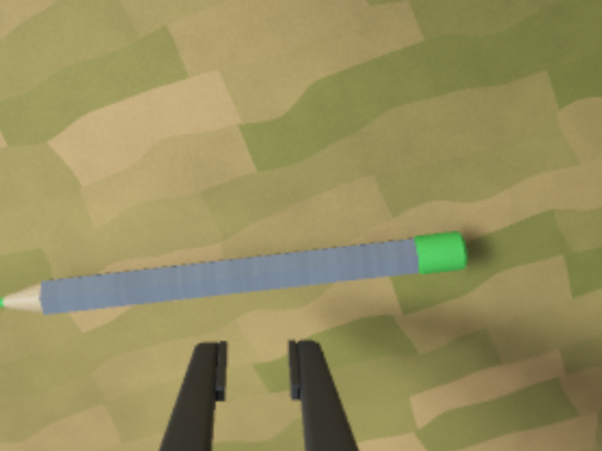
Input: Please tell me the depth of the pencil located at 244,275 as seen from the camera. [centimetres]
Output: Approximately 17.9 cm
Input: i need the depth for pixel 137,229
[centimetres]
Output: Approximately 18.2 cm
Input: How far are pixel 236,298 and the pencil located at 244,275 from each other, in centimetres?
Output: Approximately 1.7 cm
Input: Determine whether pixel 121,180 is positioned at a distance of less than 29 cm from the camera.
Output: Yes
Input: Does pixel 251,370 fall at a range of less than 9 cm from the camera?
Output: No
Input: How far back from the lens is pixel 236,298, in centimetres?
Output: Approximately 19.4 cm
Input: Estimate the camera's range to pixel 400,298. [centimetres]
Output: Approximately 19.7 cm
